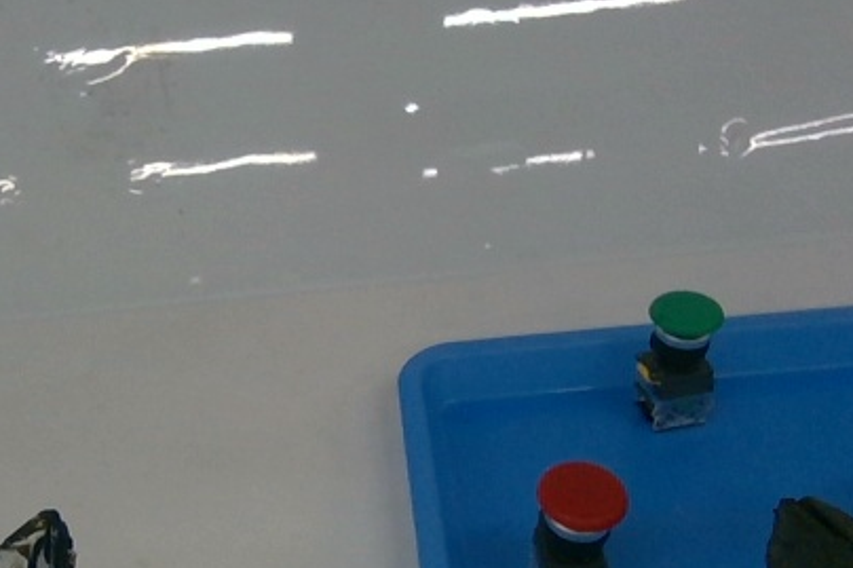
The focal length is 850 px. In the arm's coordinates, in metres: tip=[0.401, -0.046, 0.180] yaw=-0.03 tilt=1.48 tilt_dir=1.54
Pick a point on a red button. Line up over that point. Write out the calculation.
Red button: pixel (579, 495)
Spot straight below the gripper: below the image
Gap right in the image ~ 0.075 m
Gap up in the image ~ 0.187 m
Image right, in the arm's axes = (cos(yaw), sin(yaw)) = (cos(-0.03), sin(-0.03)) = (1.000, -0.030)
Image up, in the arm's axes = (-sin(yaw), cos(yaw)) = (0.030, 1.000)
Move = gap right * image right + gap up * image up = 0.075 * (1.000, -0.030) + 0.187 * (0.030, 1.000) = (0.081, 0.185) m
Goal = tip + move = (0.401, -0.046) + (0.081, 0.185) = (0.482, 0.139) m
Distance to move = sqrt(0.081**2 + 0.185**2) = 0.202 m
Lined up already (within 0.02 m)? 0.202 >= 0.02, so no
